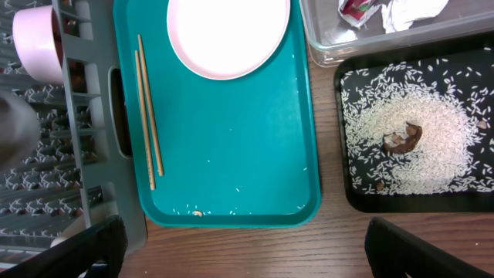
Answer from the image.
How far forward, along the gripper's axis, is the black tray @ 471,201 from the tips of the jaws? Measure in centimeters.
Approximately 16.6 cm
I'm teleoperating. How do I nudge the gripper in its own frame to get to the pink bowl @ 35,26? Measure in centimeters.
Left 28.1 cm; up 6.9 cm; forward 28.8 cm
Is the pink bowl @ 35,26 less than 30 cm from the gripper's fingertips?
No
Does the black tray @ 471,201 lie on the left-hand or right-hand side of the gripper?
Right
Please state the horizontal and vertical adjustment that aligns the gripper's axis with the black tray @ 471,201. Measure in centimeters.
Right 26.6 cm; down 11.8 cm
